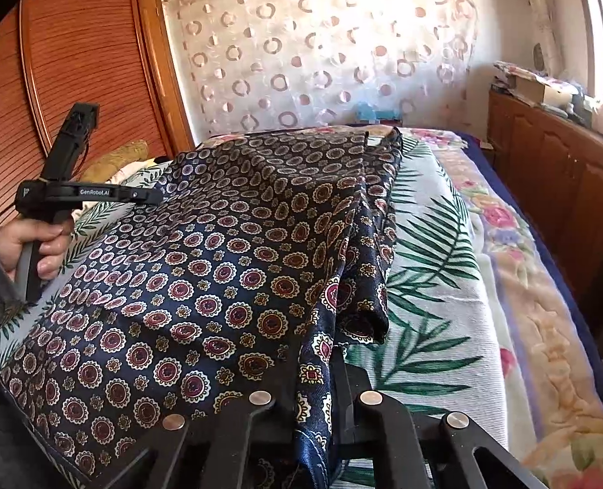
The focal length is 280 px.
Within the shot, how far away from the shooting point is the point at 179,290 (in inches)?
6.34

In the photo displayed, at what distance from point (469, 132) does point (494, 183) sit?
121.2 cm

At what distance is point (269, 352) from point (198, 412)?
4.6 centimetres

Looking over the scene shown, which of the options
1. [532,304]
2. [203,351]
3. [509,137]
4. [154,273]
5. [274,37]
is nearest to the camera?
[203,351]

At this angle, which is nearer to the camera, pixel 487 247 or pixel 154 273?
pixel 154 273

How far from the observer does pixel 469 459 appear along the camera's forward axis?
1.71 inches

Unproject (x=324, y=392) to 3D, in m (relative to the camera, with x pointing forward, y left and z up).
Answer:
(0.075, -0.006, -0.043)

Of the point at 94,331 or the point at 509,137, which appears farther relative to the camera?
the point at 509,137

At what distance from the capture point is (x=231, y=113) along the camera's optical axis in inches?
82.09

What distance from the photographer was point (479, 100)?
153.1 centimetres

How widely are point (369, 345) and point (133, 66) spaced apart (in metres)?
1.545

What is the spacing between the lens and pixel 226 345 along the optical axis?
5.27 inches

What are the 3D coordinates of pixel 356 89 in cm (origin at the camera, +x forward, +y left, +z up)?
(178.3, -37.5, 111.5)

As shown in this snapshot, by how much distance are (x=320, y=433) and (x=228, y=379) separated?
7.0 cm

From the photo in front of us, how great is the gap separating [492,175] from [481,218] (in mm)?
377

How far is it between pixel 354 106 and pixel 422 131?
77.1cm

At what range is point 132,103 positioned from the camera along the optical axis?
1062mm

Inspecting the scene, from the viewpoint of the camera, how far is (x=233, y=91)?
6.445ft

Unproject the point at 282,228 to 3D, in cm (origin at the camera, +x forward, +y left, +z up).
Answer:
(19.3, 1.3, 1.1)

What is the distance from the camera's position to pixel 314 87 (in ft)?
6.024

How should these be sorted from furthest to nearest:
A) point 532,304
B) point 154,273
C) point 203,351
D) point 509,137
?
point 509,137
point 532,304
point 154,273
point 203,351

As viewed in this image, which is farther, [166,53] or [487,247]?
[166,53]

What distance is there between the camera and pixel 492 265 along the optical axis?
494 millimetres
